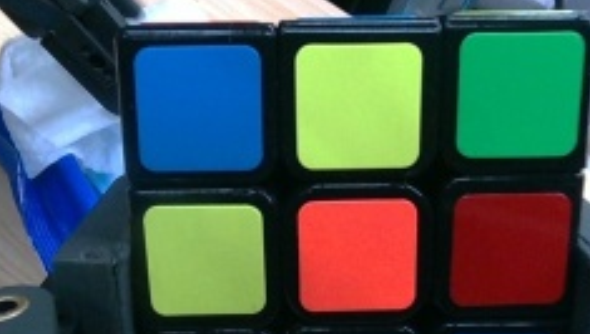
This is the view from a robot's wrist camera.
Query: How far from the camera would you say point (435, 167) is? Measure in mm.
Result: 73 mm
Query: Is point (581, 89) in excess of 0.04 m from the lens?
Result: yes
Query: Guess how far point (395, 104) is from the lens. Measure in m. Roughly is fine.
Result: 0.07 m
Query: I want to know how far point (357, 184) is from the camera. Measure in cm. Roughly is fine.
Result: 7 cm
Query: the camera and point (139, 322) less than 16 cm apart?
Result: yes
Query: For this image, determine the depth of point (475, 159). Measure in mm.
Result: 72 mm
